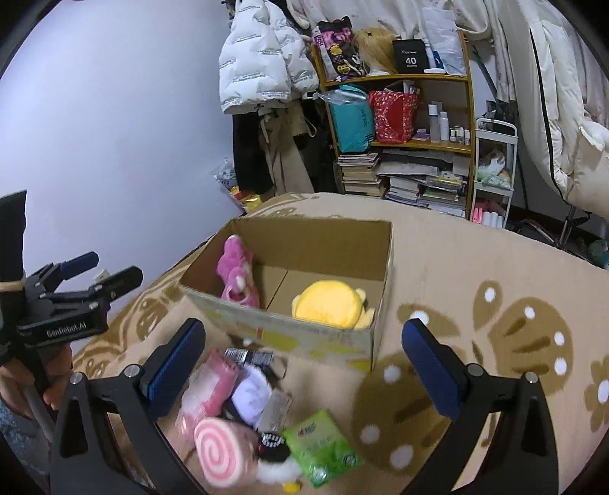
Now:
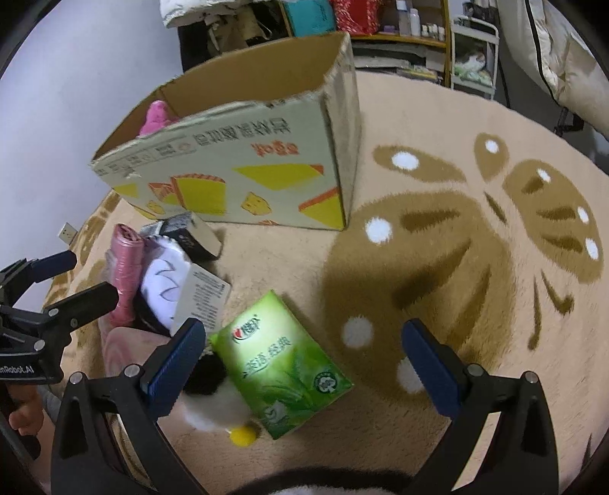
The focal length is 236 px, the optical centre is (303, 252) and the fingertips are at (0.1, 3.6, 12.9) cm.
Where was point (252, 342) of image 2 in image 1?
[310, 437]
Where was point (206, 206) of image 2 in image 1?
[279, 346]
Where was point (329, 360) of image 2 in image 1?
[352, 448]
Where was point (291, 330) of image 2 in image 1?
[334, 432]
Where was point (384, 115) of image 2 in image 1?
[410, 270]
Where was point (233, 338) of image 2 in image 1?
[298, 434]
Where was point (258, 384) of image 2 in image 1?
[311, 459]
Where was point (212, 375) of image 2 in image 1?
[281, 452]
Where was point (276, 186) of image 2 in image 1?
[334, 351]
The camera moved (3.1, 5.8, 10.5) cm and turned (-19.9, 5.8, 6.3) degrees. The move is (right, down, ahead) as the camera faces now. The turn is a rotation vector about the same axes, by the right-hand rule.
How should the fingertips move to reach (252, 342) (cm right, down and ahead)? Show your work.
Same point in image 1: (310, 437)
Lens distortion: too large to triangulate
Depth by eye: about 12.3 cm
Right of the camera: about -2.9 cm
Down from the camera: about 5.1 cm
Offset = (right, down, depth) - fingertips = (-2.9, 5.1, 12.3) - (0.1, 3.6, 12.9) = (-3.0, 1.5, -0.6) cm
Between the fingers? maybe
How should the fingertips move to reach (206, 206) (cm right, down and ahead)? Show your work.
Same point in image 1: (279, 346)
Lens distortion: too large to triangulate
Depth by eye: about 18.4 cm
Right of the camera: about -8.1 cm
Down from the camera: about -3.8 cm
Offset = (right, down, depth) - fingertips = (-8.1, -3.8, 18.4) - (0.1, 3.6, 12.9) = (-8.2, -7.4, 5.5) cm
Between the fingers? no
